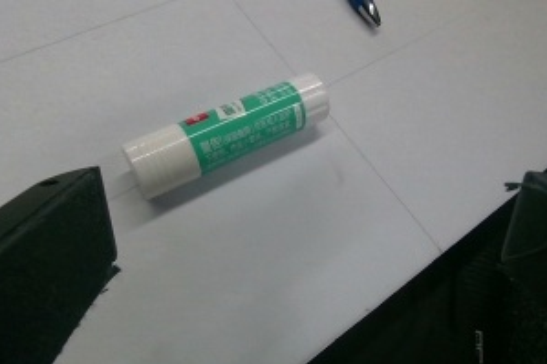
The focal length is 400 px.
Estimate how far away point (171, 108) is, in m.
0.199
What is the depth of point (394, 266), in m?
0.188
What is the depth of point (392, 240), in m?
0.193
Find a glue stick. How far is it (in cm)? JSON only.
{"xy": [200, 143], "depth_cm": 16.9}
